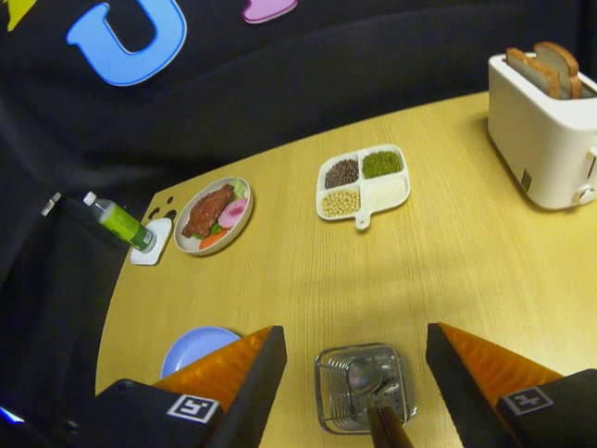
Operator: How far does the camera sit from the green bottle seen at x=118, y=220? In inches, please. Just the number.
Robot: 24
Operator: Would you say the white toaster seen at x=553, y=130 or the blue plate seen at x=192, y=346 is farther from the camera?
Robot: blue plate
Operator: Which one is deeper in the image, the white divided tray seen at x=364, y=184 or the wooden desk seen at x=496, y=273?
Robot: white divided tray
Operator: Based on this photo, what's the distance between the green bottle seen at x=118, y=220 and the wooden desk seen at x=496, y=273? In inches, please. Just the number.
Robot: 28
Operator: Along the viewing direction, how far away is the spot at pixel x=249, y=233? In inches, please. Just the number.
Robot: 22
